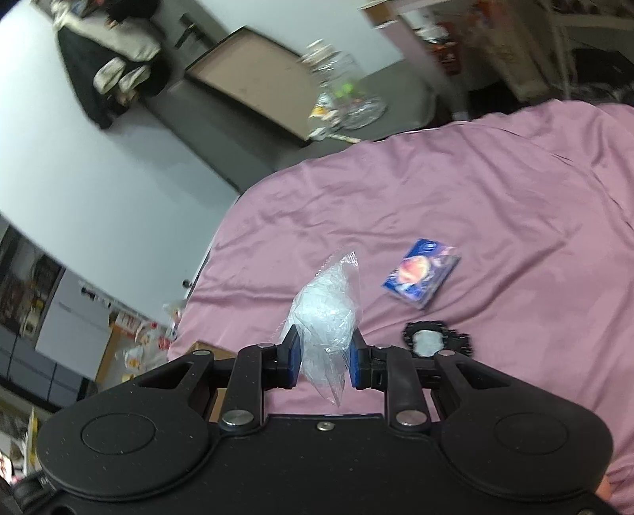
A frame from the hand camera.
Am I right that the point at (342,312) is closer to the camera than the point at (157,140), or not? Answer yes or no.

yes

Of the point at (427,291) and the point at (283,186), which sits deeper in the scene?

the point at (283,186)

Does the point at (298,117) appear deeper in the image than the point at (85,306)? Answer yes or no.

no

